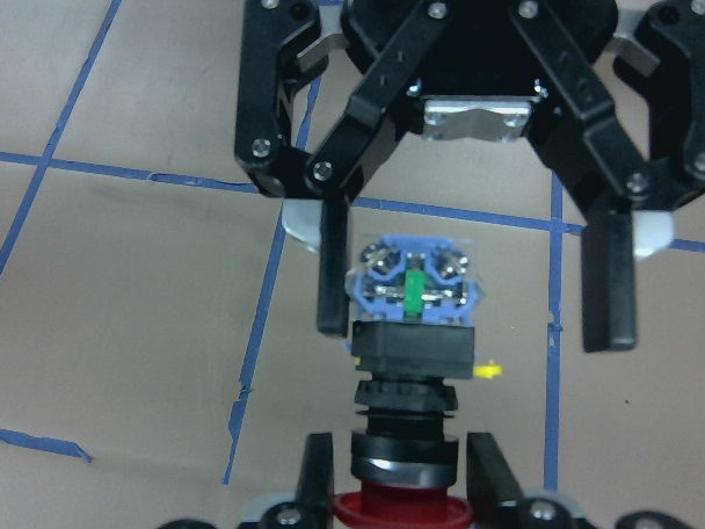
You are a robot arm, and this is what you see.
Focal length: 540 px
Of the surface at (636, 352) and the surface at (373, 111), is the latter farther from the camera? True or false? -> False.
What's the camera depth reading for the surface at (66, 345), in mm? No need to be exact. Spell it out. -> Four hundred forty-five millimetres.
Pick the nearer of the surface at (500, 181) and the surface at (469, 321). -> The surface at (469, 321).
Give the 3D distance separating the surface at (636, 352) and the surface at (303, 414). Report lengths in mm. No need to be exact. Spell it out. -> Two hundred sixty-nine millimetres.
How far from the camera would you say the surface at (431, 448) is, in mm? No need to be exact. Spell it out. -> One hundred thirty-six millimetres.
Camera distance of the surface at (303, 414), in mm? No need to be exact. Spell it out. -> Four hundred sixteen millimetres.
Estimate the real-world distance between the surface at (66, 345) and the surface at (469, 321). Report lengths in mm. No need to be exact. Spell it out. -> Four hundred seven millimetres.
